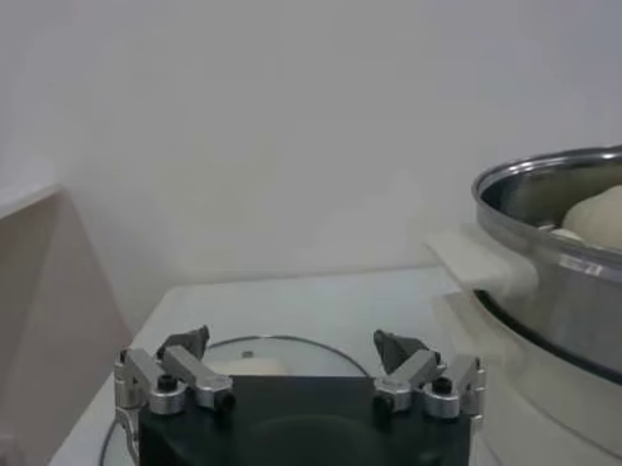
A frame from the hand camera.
**Question:** How far is the spot at (37, 156) from the spot at (387, 91), in m? A rough figure will do. Return JSON.
**Answer:** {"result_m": 0.57}

**Question:** How far is the spot at (180, 421) from the spot at (146, 99), in m? A rough figure will do. Return JSON.
**Answer:** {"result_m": 0.59}

**Question:** How far is the spot at (156, 146) from the spot at (104, 103), in m? A rough figure will do. Return JSON.
**Answer:** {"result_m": 0.10}

**Question:** Farther one, the spot at (146, 99) or the spot at (180, 421)? Return JSON.
**Answer:** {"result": "spot at (146, 99)"}

**Question:** Less than 1.4 m from the camera: is that where the spot at (387, 91) is? Return JSON.
**Answer:** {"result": true}

